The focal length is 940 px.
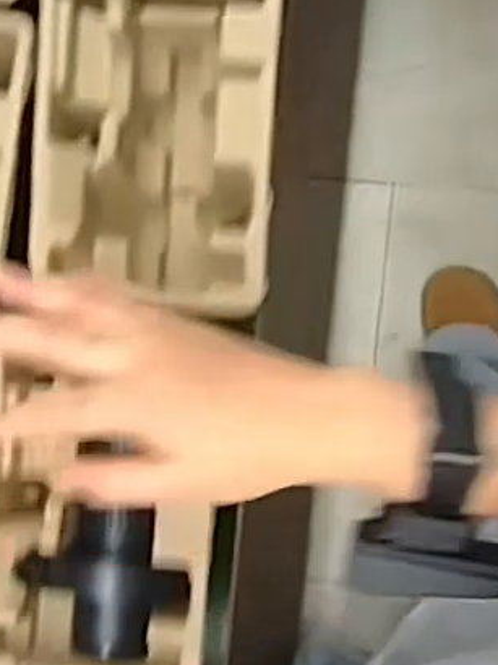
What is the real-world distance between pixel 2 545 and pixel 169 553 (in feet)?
0.346

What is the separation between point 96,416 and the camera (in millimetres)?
401

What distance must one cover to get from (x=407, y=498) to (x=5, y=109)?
359 millimetres

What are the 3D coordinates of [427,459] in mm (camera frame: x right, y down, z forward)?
(73, 54, 391)

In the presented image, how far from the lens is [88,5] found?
63.2cm

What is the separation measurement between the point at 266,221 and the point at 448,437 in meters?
0.229

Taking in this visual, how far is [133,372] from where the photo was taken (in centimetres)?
40.2

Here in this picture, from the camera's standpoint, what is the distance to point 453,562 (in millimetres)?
393

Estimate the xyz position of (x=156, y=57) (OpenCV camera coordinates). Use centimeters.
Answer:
(-6.4, -18.2, 66.9)

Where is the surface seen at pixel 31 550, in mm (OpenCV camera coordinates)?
(-137, 138, 572)

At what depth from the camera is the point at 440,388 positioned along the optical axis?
401mm

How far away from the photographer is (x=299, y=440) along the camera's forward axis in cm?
39.9

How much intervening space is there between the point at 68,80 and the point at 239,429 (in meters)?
0.310

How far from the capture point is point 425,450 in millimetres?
390

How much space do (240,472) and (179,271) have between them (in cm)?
31.3

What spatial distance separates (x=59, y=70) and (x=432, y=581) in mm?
389

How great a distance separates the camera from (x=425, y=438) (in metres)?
0.391

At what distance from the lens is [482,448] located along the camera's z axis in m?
0.393
